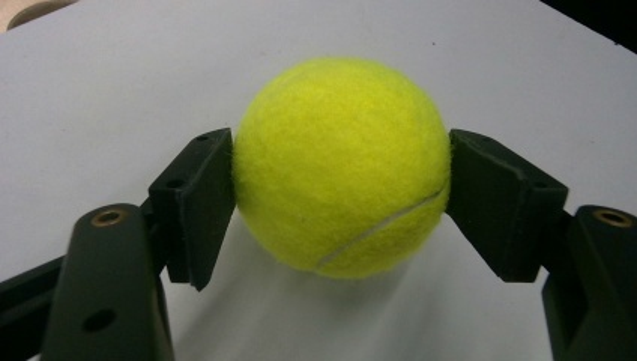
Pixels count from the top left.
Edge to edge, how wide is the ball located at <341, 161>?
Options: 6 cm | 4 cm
6 cm
